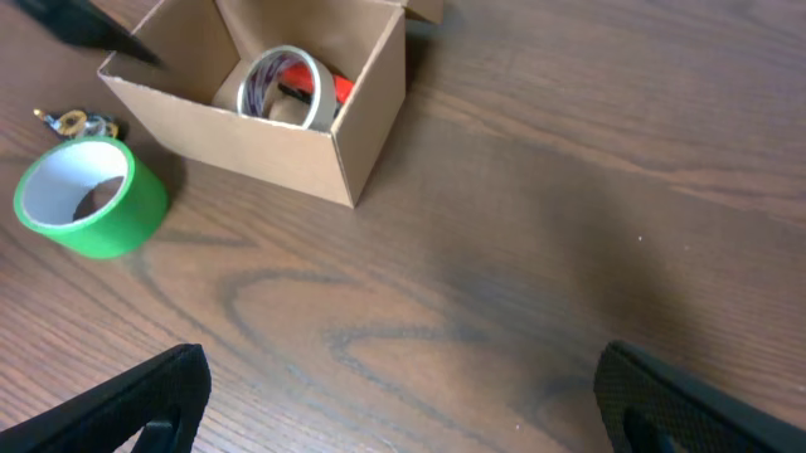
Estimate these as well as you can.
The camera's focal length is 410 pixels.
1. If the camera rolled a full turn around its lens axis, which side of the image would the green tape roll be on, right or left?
Left.
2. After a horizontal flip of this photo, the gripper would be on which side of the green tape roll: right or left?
Left.
